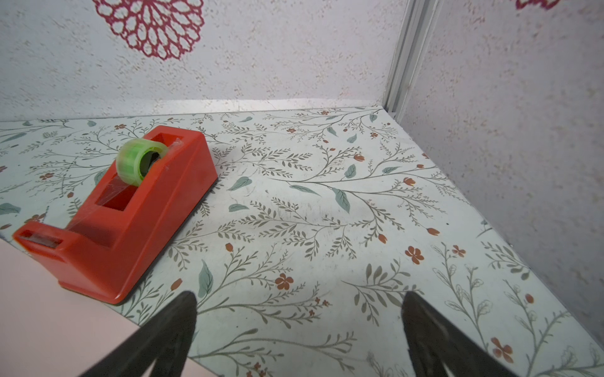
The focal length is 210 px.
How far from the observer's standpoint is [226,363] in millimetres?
147

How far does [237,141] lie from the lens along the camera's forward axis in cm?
34.5

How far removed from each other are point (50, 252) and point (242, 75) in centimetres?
38.2

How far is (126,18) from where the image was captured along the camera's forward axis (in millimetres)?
349

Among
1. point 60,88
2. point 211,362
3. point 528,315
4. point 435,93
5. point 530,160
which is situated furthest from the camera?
point 60,88

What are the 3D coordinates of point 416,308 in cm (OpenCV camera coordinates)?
(4.8, 4.7, 8.5)

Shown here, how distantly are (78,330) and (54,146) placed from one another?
12.35 inches

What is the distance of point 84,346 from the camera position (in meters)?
0.151

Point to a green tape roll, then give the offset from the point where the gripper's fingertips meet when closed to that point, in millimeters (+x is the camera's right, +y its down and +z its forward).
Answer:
(138, 160), offset (-140, -71, 88)

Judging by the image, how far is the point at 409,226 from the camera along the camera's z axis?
232mm

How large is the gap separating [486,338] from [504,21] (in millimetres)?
333

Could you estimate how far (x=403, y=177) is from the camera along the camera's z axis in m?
0.288

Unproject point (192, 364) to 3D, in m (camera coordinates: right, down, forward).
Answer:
(-0.074, 0.117, 0.146)

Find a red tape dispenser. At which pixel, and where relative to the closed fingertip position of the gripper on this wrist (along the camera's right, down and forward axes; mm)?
(127, 225), offset (-135, -21, 70)

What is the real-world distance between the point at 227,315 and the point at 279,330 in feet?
0.141

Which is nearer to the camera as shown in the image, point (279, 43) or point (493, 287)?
point (493, 287)

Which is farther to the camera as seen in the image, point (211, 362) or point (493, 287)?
point (493, 287)

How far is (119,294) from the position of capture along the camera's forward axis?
164 millimetres

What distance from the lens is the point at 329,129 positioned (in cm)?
37.6
